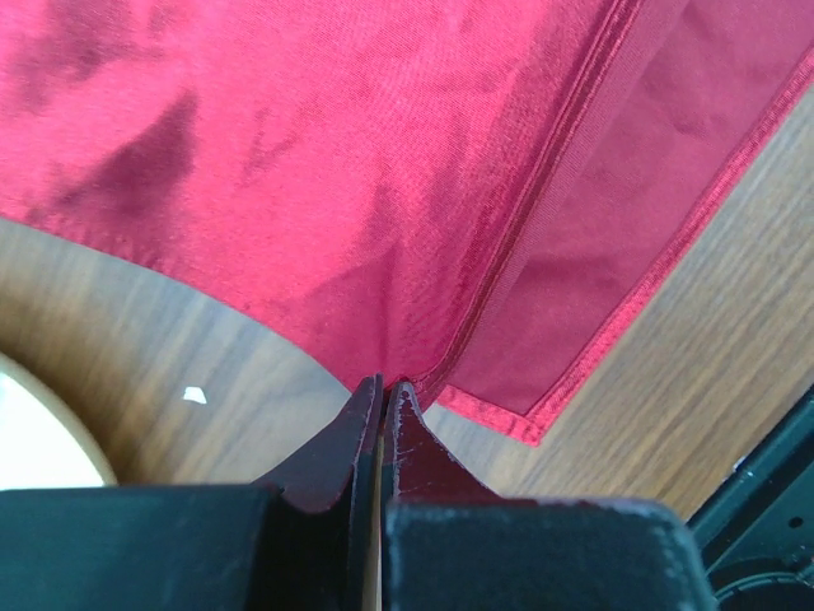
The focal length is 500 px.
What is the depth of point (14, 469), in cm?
19.3
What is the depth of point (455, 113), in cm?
16.7
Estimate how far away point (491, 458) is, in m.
0.212
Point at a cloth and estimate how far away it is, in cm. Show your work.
Pixel: (448, 191)
Endpoints: (15, 221), (707, 221)
Apparent span = 707 − 15 = 692 px
Actual span ≈ 25.0 cm
Distance = focal length × actual span / apparent span = 500 × 25.0 / 692 = 18.1 cm
